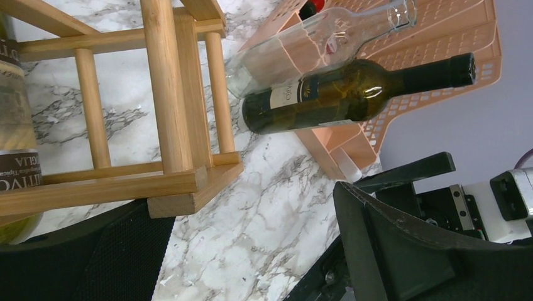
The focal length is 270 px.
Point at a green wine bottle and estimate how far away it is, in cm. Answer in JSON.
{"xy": [339, 96], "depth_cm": 30.7}
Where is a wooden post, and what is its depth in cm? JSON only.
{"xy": [158, 18], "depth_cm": 10.8}
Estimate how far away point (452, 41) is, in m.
0.522
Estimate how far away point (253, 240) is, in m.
0.437
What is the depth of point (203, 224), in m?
0.377
